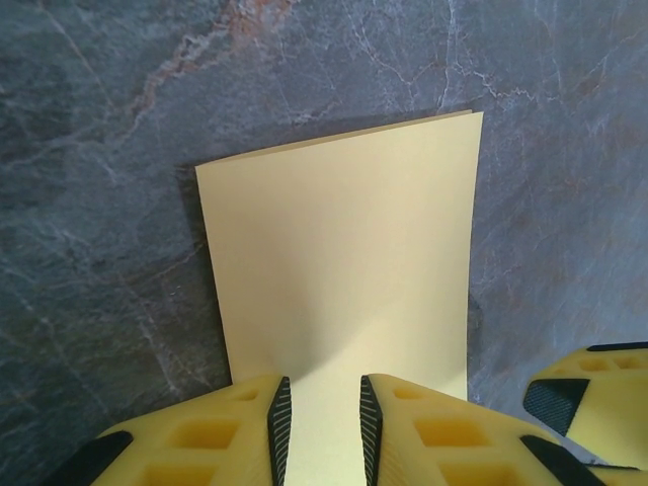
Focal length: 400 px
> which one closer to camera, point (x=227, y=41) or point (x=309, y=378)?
Point (x=227, y=41)
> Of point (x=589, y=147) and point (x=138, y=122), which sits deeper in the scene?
Point (x=589, y=147)
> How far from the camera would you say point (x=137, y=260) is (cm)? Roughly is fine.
Around 7cm
